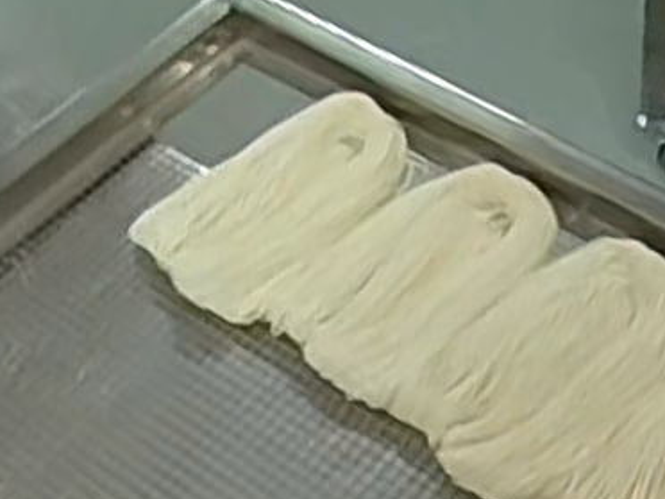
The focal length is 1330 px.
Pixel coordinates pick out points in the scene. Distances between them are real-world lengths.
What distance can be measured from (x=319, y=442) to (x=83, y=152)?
223 mm

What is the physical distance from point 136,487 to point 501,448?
0.16 metres

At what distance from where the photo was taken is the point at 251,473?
0.58 m

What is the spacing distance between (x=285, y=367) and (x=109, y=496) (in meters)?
0.09

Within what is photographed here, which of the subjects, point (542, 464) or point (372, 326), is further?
point (372, 326)

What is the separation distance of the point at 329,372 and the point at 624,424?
13.1cm

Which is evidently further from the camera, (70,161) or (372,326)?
(70,161)

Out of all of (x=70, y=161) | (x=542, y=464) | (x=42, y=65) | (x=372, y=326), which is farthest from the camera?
(x=42, y=65)

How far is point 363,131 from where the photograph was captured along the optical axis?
679 mm

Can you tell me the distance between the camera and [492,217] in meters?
0.64

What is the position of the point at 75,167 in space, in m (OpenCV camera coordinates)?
(-0.131, -0.042, 0.700)

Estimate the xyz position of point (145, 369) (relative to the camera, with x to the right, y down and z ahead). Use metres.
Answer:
(-0.085, 0.055, 0.621)

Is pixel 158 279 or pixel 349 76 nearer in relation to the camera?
pixel 158 279

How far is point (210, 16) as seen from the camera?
0.75 metres

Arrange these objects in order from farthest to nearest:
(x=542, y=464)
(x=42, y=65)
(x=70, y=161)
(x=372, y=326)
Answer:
(x=42, y=65) > (x=70, y=161) > (x=372, y=326) > (x=542, y=464)

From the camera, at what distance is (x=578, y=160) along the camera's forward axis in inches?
24.99

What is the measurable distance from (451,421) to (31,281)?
22.6 centimetres

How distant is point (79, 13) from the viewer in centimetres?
245.1

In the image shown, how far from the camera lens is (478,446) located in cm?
55.0

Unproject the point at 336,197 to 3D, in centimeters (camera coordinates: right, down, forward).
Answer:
(0.2, -2.5, 65.1)

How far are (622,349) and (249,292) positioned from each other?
0.17m

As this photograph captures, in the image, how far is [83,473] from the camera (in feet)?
1.92

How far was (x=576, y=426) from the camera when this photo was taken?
0.55 m
